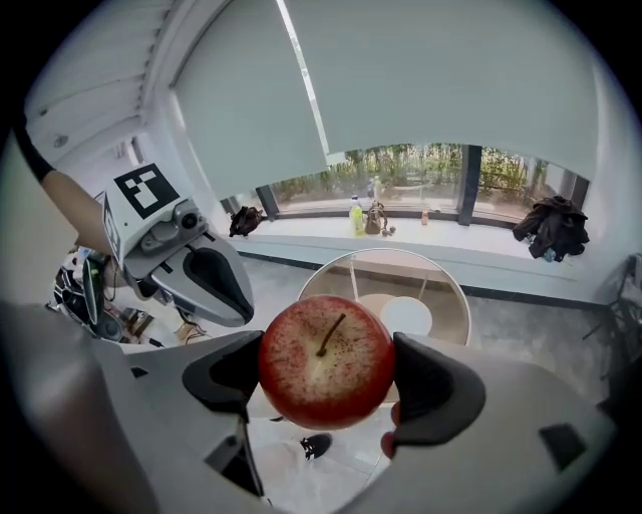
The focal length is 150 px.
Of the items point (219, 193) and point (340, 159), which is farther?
point (219, 193)

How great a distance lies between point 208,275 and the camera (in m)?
0.154

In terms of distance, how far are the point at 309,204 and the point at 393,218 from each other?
81.0 centimetres

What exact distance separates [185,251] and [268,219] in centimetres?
173.6

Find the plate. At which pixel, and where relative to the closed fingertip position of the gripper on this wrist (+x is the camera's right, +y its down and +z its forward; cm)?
(406, 316), offset (27.1, 13.2, 31.9)

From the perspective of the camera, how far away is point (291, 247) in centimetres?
137.5

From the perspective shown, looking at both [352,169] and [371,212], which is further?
[352,169]

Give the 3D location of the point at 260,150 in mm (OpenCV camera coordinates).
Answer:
(-532, -915, 1073)

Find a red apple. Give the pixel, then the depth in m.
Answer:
[326,362], 0.059 m

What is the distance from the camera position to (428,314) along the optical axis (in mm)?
406

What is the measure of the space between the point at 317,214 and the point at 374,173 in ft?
2.005

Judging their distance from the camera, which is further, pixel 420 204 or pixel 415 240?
pixel 420 204

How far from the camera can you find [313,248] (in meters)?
1.249

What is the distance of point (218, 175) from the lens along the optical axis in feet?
4.960

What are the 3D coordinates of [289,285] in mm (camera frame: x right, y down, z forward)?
(-321, 264, 1409)

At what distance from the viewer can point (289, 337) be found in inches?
2.67

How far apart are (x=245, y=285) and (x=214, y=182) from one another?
2263 millimetres

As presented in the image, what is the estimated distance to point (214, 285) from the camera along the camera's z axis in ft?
0.504

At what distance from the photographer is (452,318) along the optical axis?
396 mm
